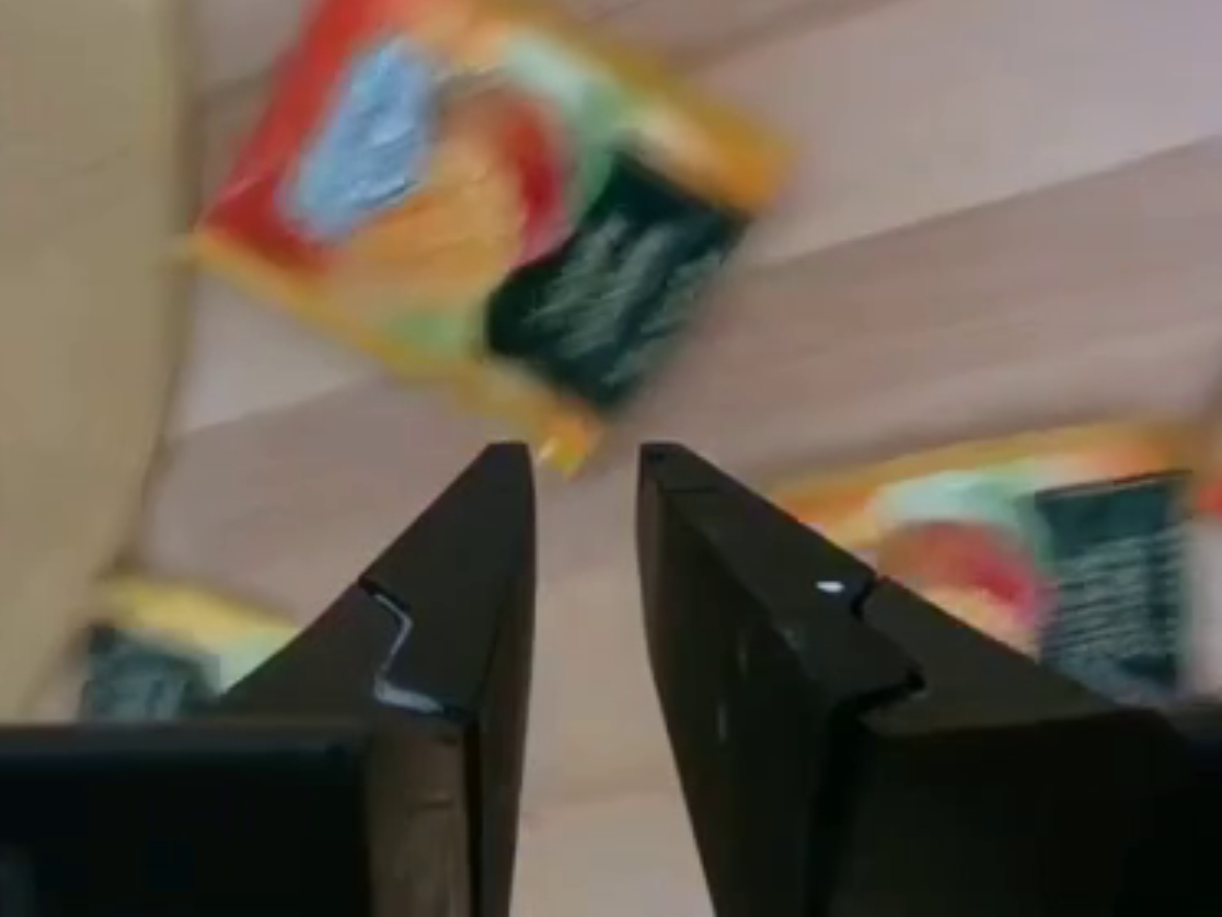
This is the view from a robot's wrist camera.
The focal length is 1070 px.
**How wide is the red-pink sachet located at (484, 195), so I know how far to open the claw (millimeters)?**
about 77 mm

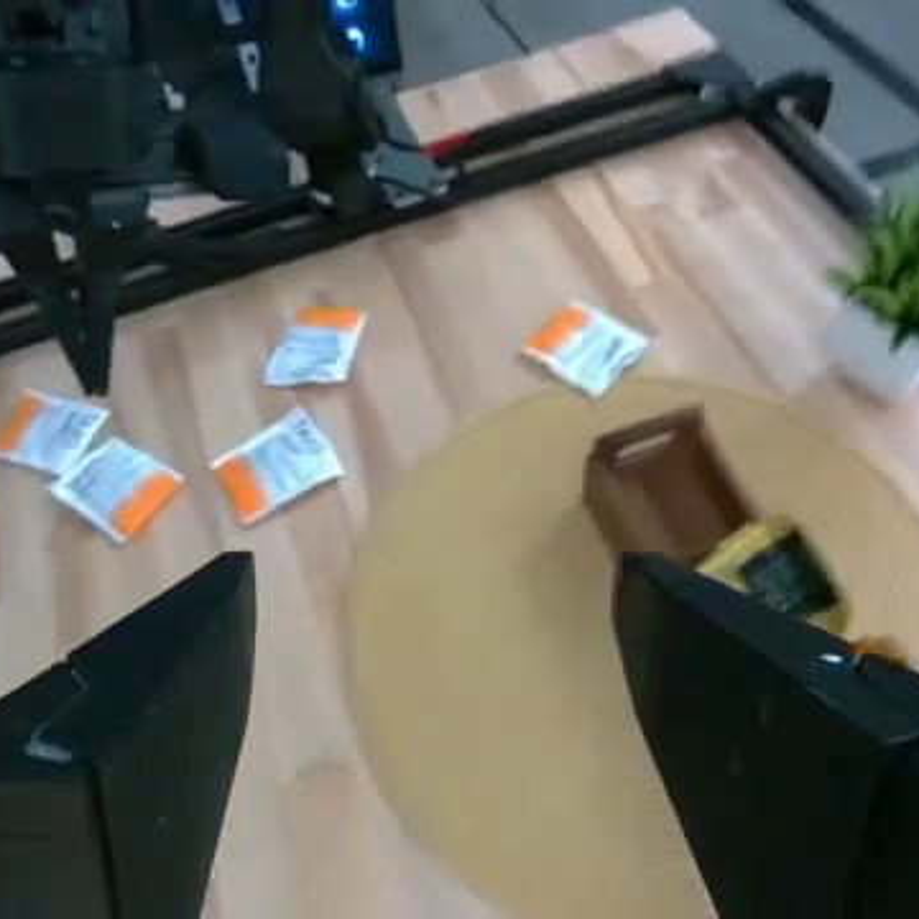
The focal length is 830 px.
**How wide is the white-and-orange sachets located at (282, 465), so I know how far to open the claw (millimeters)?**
about 84 mm

